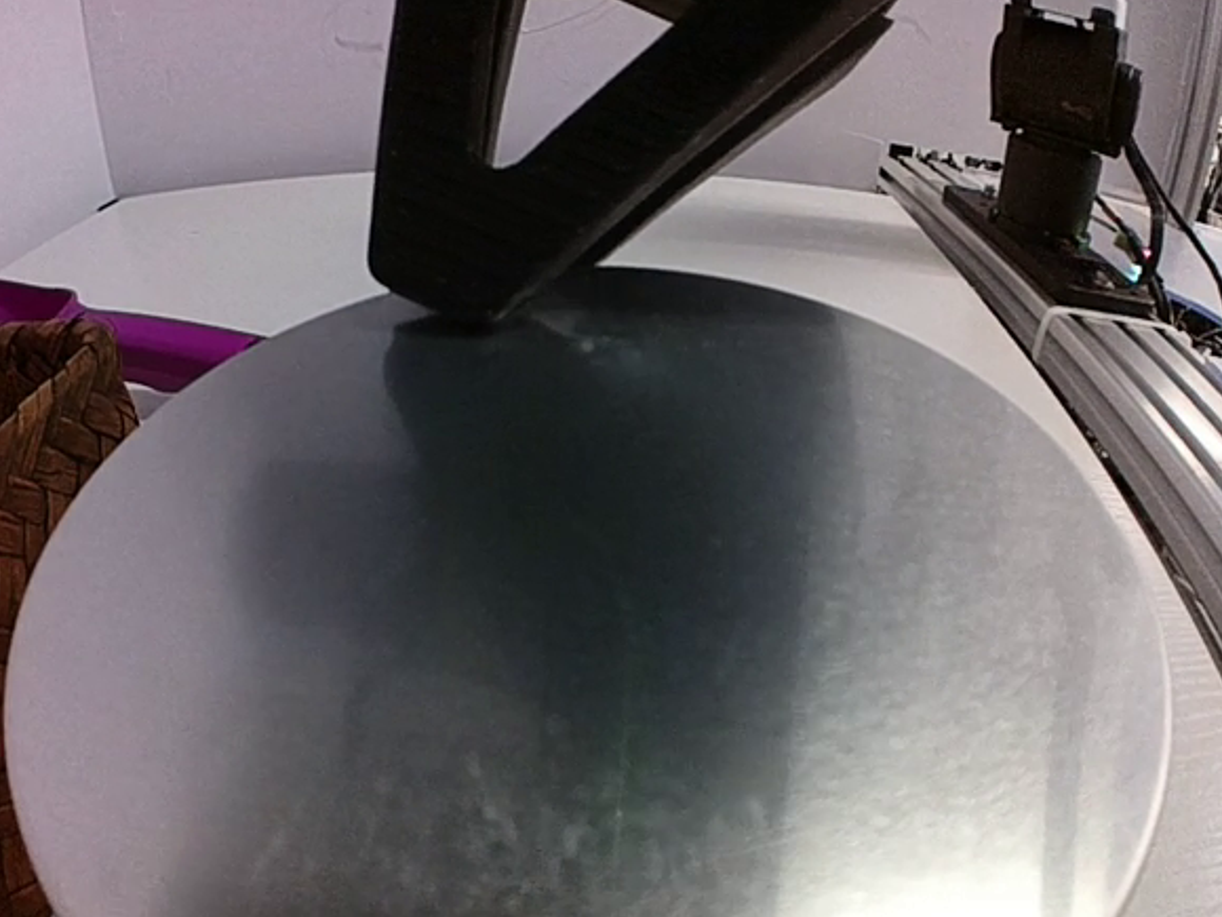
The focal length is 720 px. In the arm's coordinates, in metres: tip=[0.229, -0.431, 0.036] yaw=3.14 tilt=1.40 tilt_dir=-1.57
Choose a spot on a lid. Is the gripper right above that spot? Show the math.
Lid: pixel (595, 679)
Spot straight below the gripper: (570, 844)
Gap right in the image: about 0.003 m
Gap up in the image: about -0.015 m (as if seen from straight overhead; perspective puts the point's pixel above the landing spot)
Image right, in the arm's axes = (cos(yaw), sin(yaw)) = (cos(3.14), sin(3.14)) = (-1.000, 0.002)
Image up, in the arm's axes = (-sin(yaw), cos(yaw)) = (-0.002, -1.000)
Move = gap right * image right + gap up * image up = 0.003 * (-1.000, 0.002) + (-0.015) * (-0.002, -1.000) = (-0.003, 0.015) m
New position = tip + move = (0.229, -0.431) + (-0.003, 0.015) = (0.226, -0.416) m
Distance to move = sqrt((-0.003)^2 + 0.015^2) = 0.015 m
Lined up (within 0.02 m)? 0.015 < 0.02, so yes
